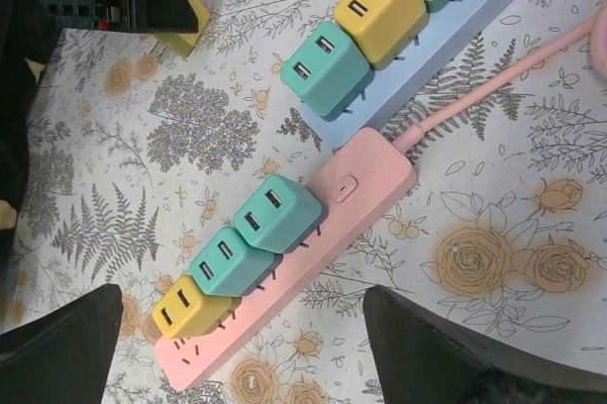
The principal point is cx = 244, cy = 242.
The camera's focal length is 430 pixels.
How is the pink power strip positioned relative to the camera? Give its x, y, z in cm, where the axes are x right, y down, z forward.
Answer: (7.3, -3.8, 26.1)
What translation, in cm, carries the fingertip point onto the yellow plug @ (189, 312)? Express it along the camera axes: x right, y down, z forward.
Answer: (-3.3, 2.5, 11.5)
